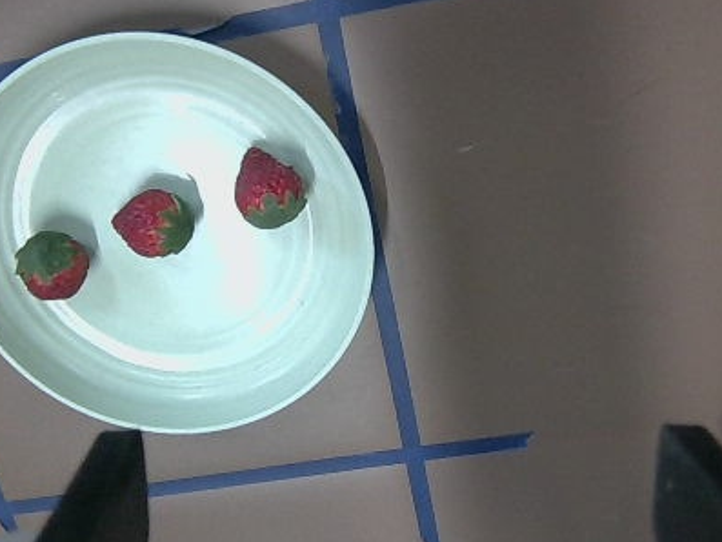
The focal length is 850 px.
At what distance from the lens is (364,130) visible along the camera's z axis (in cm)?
38.2

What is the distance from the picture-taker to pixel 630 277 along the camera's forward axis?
409 millimetres

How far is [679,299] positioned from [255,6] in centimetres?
24.1

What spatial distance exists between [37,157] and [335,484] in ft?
0.757

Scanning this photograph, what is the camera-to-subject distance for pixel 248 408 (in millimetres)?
421

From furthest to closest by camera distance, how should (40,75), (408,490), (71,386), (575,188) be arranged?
(408,490) > (71,386) > (575,188) > (40,75)

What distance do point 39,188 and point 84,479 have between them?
0.971 feet

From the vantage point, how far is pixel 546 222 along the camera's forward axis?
398 millimetres

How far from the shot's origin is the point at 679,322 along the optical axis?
419 millimetres

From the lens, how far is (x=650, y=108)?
1.226 ft

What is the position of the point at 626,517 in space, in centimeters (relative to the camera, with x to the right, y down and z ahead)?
(14.4, 13.3, 47.0)

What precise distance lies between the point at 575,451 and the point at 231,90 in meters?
0.257

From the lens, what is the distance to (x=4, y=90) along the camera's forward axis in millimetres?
350

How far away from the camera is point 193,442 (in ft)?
1.505

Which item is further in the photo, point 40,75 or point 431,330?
point 431,330

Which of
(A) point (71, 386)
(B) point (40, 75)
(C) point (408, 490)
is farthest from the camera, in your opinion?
(C) point (408, 490)

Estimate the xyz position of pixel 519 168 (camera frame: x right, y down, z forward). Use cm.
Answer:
(7.2, -4.7, 38.7)

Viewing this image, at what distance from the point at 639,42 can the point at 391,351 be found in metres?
0.185

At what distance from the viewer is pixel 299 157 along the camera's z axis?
1.233 ft

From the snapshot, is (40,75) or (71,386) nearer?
(40,75)

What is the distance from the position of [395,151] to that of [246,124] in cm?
6.8

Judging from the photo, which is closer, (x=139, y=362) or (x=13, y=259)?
(x=13, y=259)

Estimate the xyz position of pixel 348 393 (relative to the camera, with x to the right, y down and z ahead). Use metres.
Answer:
(-0.007, 0.063, 0.442)
